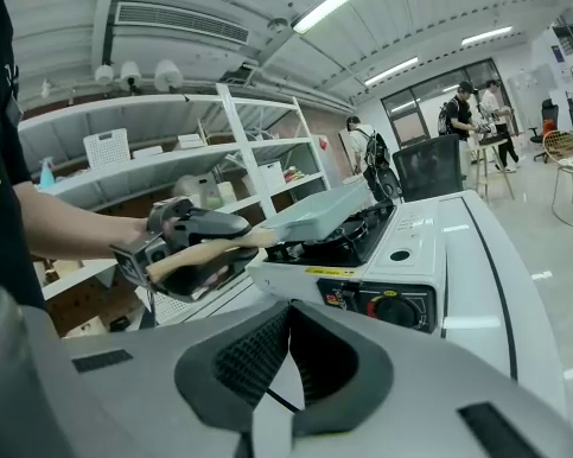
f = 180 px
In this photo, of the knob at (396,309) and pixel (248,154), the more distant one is pixel (248,154).
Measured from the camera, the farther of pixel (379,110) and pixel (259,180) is pixel (379,110).
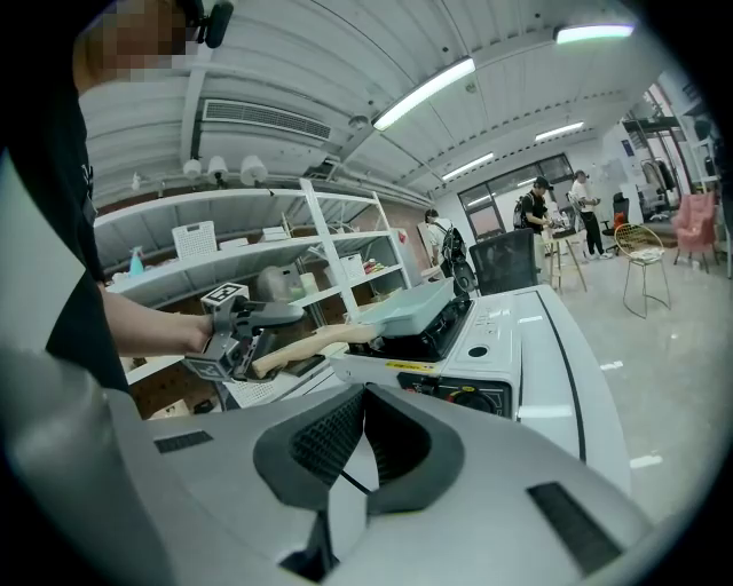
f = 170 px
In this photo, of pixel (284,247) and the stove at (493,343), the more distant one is pixel (284,247).
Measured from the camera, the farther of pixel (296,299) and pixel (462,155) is pixel (462,155).
